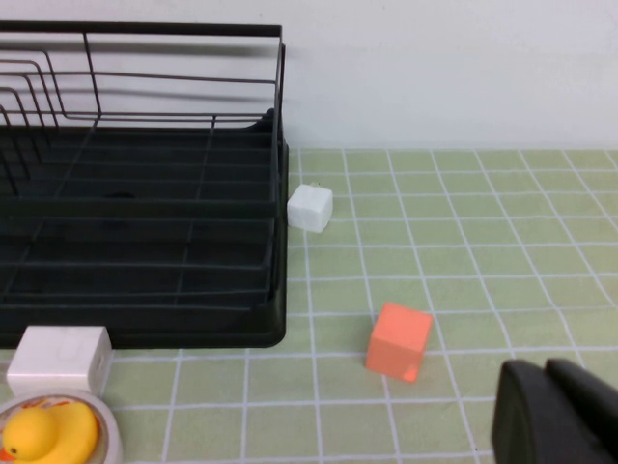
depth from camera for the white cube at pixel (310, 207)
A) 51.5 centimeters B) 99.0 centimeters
A) 51.5 centimeters

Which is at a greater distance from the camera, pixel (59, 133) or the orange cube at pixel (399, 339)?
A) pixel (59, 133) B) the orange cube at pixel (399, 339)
A) pixel (59, 133)

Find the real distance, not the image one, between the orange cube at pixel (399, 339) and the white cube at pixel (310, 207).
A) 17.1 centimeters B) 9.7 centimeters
A) 17.1 centimeters

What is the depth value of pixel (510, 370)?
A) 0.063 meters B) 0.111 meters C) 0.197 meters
B) 0.111 meters

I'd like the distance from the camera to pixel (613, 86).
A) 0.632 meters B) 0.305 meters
A) 0.632 meters

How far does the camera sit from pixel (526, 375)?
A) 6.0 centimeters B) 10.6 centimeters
B) 10.6 centimeters

